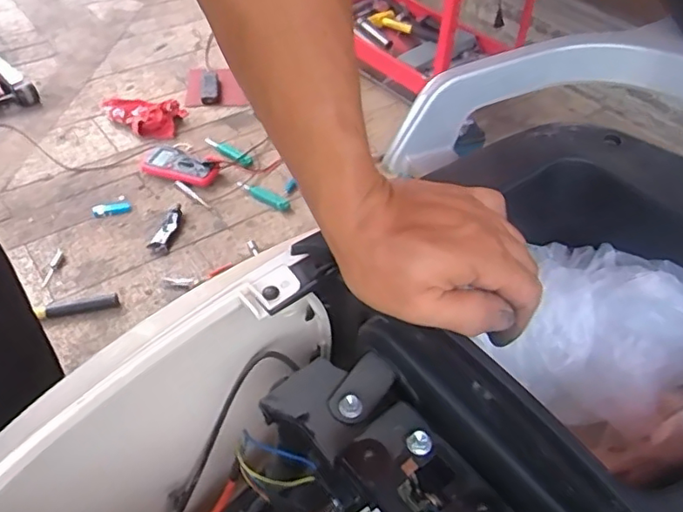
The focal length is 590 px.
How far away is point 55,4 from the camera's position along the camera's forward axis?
2.034 m

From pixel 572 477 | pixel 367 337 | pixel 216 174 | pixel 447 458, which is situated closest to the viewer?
pixel 572 477

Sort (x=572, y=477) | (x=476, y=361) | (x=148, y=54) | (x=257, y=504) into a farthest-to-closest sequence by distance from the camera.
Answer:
(x=148, y=54) > (x=257, y=504) > (x=476, y=361) > (x=572, y=477)

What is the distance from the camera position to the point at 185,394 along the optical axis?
489 mm

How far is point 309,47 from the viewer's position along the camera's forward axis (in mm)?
263

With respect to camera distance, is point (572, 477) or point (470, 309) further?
point (470, 309)

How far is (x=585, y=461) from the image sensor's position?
0.862 feet

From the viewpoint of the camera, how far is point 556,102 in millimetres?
1653

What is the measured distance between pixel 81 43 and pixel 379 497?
191.1 cm

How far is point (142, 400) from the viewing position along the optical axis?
0.488 metres

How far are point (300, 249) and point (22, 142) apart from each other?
130.0 centimetres

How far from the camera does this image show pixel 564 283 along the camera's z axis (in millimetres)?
397

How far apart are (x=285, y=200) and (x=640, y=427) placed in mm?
1102

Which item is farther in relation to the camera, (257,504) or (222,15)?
(257,504)

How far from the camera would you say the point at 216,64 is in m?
1.780

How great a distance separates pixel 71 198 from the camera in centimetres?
133.7

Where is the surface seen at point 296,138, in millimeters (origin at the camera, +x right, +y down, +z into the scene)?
(-22, -57, 286)

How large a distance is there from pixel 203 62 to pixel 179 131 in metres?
0.399

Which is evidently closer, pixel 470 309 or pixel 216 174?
pixel 470 309

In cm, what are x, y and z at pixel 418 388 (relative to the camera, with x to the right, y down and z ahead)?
(4.7, 8.1, 36.1)

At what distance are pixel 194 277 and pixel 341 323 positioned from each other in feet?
2.675

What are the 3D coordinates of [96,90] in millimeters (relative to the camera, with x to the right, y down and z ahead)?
(-696, -469, 1675)

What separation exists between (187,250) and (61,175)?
0.392 metres
